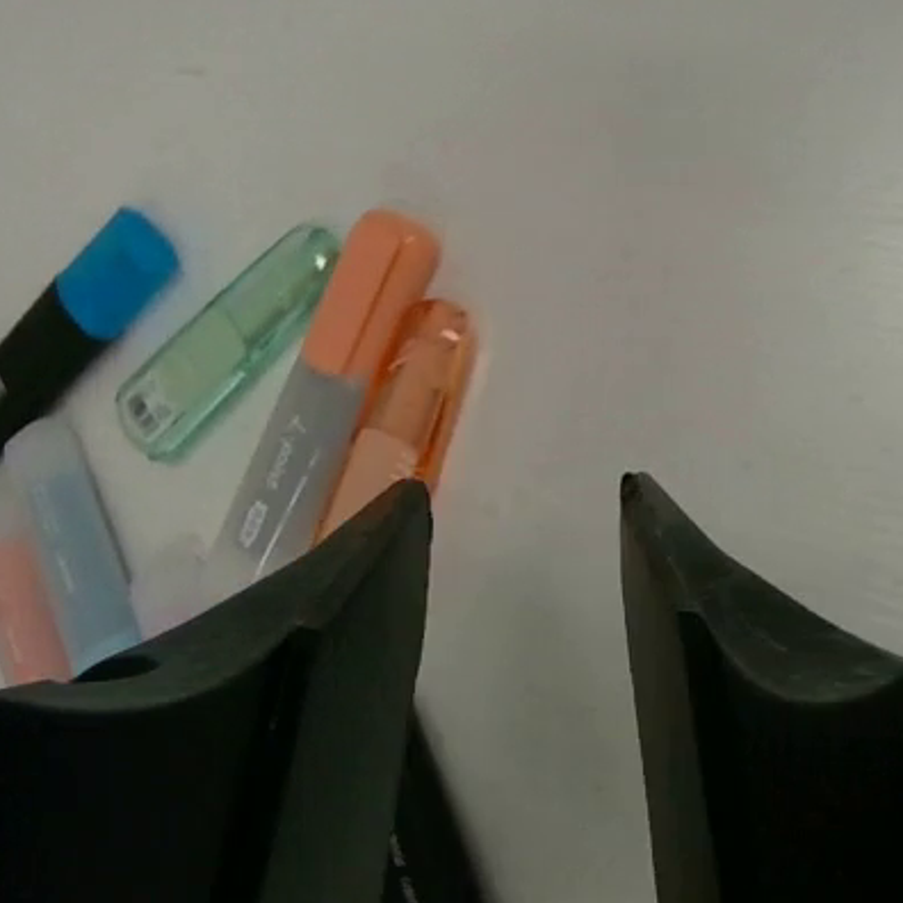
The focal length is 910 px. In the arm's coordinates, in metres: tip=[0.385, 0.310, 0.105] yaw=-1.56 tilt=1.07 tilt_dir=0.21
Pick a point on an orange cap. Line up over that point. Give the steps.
Orange cap: at (386, 265)
Spot straight below the gripper: (643, 504)
Error right in the image ~ -0.061 m
Error up in the image ~ 0.062 m
Image right, in the arm's axes = (cos(yaw), sin(yaw)) = (cos(-1.56), sin(-1.56)) = (0.011, -1.000)
Image up, in the arm's axes = (-sin(yaw), cos(yaw)) = (1.000, 0.011)
Move = error right * image right + error up * image up = -0.061 * (0.011, -1.000) + 0.062 * (1.000, 0.011) = (0.061, 0.062) m
Goal = tip + move = (0.385, 0.310) + (0.061, 0.062) = (0.446, 0.372) m
Distance to move = sqrt(0.061**2 + 0.062**2) = 0.087 m
Lined up before the move (within 0.02 m)? 0.087 >= 0.02, so no
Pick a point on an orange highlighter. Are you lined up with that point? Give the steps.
Orange highlighter: at (402, 441)
Spot straight below the gripper: (643, 504)
Error right in the image ~ -0.059 m
Error up in the image ~ 0.017 m
Image right, in the arm's axes = (cos(yaw), sin(yaw)) = (cos(-1.56), sin(-1.56)) = (0.011, -1.000)
Image up, in the arm's axes = (-sin(yaw), cos(yaw)) = (1.000, 0.011)
Move = error right * image right + error up * image up = -0.059 * (0.011, -1.000) + 0.017 * (1.000, 0.011) = (0.016, 0.059) m
Goal = tip + move = (0.385, 0.310) + (0.016, 0.059) = (0.401, 0.369) m
Distance to move = sqrt(0.016**2 + 0.059**2) = 0.061 m
Lined up (within 0.02 m)? 0.061 >= 0.02, so no
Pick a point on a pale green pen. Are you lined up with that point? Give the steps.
Pale green pen: at (199, 372)
Spot straight below the gripper: (643, 504)
Error right in the image ~ -0.125 m
Error up in the image ~ 0.039 m
Image right, in the arm's axes = (cos(yaw), sin(yaw)) = (cos(-1.56), sin(-1.56)) = (0.011, -1.000)
Image up, in the arm's axes = (-sin(yaw), cos(yaw)) = (1.000, 0.011)
Move = error right * image right + error up * image up = -0.125 * (0.011, -1.000) + 0.039 * (1.000, 0.011) = (0.038, 0.125) m
Goal = tip + move = (0.385, 0.310) + (0.038, 0.125) = (0.423, 0.435) m
Distance to move = sqrt(0.038**2 + 0.125**2) = 0.131 m
Lined up (within 0.02 m)? 0.131 >= 0.02, so no
